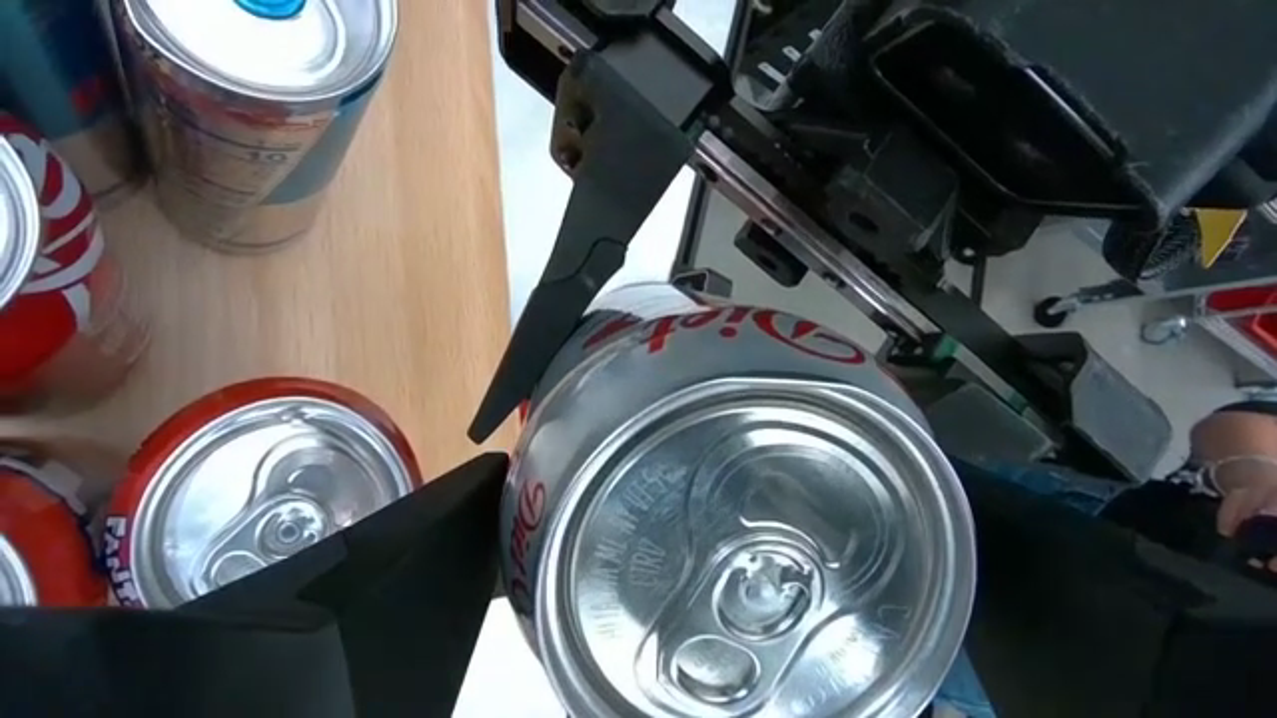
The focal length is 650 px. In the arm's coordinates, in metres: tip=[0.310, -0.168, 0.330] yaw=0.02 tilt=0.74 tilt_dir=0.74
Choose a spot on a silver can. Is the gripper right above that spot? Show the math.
Silver can: at (254, 70)
Spot straight below the gripper: (703, 477)
Offset right in the picture ≈ -0.067 m
Offset up in the picture ≈ 0.079 m
Picture right, in the arm's axes = (cos(yaw), sin(yaw)) = (cos(0.02), sin(0.02)) = (1.000, 0.020)
Picture up, in the arm's axes = (-sin(yaw), cos(yaw)) = (-0.020, 1.000)
Move = offset right · picture right + offset up · picture up = -0.067 · (1.000, 0.020) + 0.079 · (-0.020, 1.000) = (-0.069, 0.078) m
Target = tip + move = (0.310, -0.168) + (-0.069, 0.078) = (0.241, -0.090) m
Length of the move = √((-0.069)² + 0.078²) = 0.104 m
Lined up (within 0.02 m)? 0.104 ≥ 0.02, so no
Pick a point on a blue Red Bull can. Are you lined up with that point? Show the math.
Blue Red Bull can: at (60, 88)
Spot straight below the gripper: (703, 477)
Offset right in the picture ≈ -0.102 m
Offset up in the picture ≈ 0.086 m
Picture right, in the arm's axes = (cos(yaw), sin(yaw)) = (cos(0.02), sin(0.02)) = (1.000, 0.020)
Picture up, in the arm's axes = (-sin(yaw), cos(yaw)) = (-0.020, 1.000)
Move = offset right · picture right + offset up · picture up = -0.102 · (1.000, 0.020) + 0.086 · (-0.020, 1.000) = (-0.104, 0.084) m
Target = tip + move = (0.310, -0.168) + (-0.104, 0.084) = (0.206, -0.084) m
Length of the move = √((-0.104)² + 0.084²) = 0.134 m
Lined up (within 0.02 m)? 0.134 ≥ 0.02, so no
